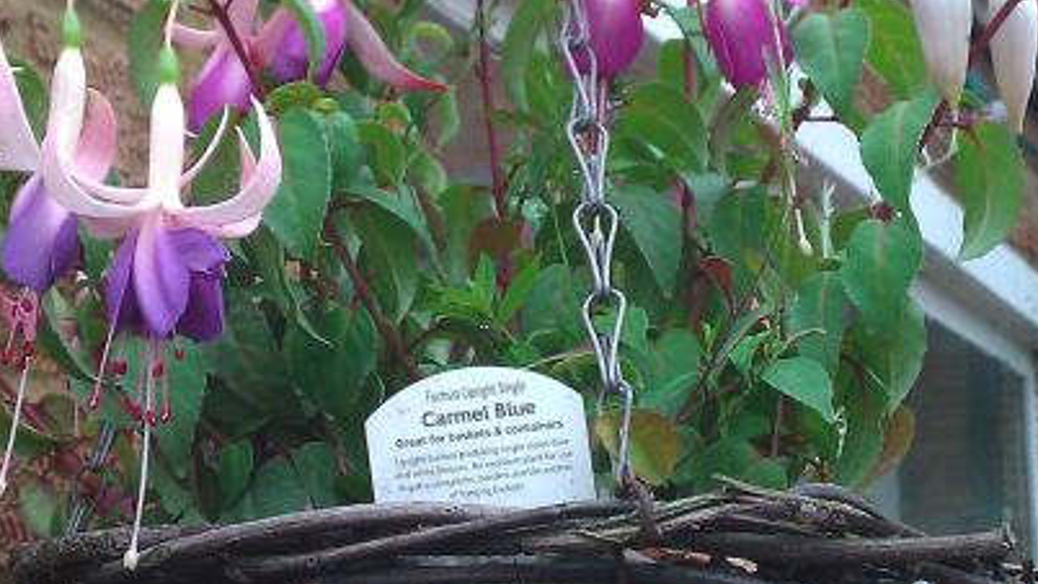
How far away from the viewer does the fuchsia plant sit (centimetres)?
94.9 centimetres
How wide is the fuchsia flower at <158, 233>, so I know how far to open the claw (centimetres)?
5.1 centimetres
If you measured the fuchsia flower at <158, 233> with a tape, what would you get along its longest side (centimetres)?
13.7 centimetres
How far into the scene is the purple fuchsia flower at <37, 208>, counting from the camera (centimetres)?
79.8 centimetres
